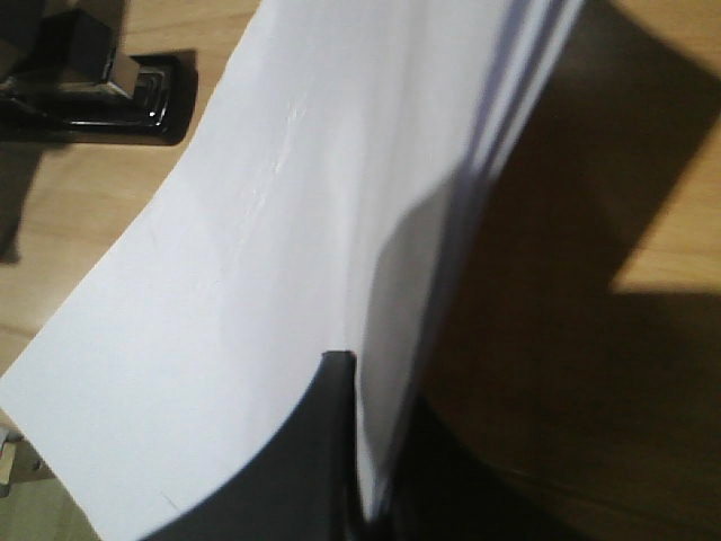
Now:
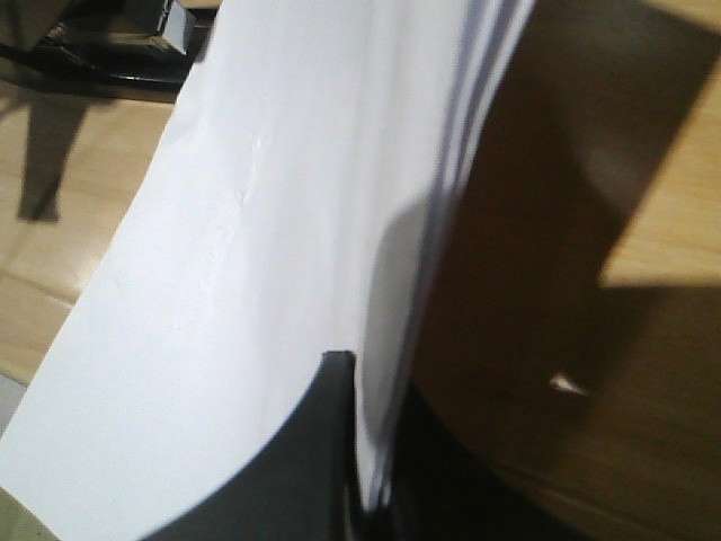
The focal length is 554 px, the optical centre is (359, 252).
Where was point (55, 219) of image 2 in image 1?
[16, 260]
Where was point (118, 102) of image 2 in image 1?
[74, 145]
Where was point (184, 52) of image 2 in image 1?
[130, 97]
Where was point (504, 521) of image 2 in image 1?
on the gripper
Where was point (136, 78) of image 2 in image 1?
[90, 122]
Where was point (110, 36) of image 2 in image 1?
[60, 86]
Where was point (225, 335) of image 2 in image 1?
[185, 358]
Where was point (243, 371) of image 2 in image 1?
[203, 390]
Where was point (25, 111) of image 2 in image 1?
out of view
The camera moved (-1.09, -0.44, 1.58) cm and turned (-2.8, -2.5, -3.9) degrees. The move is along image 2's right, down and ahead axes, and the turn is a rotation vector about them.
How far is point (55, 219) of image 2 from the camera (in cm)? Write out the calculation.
Same point in image 1: (16, 260)
Lens distortion: small
Without the rotation = (16, 260) rotated by (2.8, 2.5, 3.9) degrees = (49, 211)
Disparity in y = 211 - 219 = -8 px, too small to triangulate
Depth ≈ 24.3 cm
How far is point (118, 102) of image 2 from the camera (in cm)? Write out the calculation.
Same point in image 1: (74, 145)
Lens distortion: small
Without the rotation = (74, 145) rotated by (2.8, 2.5, 3.9) degrees = (110, 101)
Disparity in x = 110 - 118 = -8 px, too small to triangulate
Depth ≈ 24.7 cm
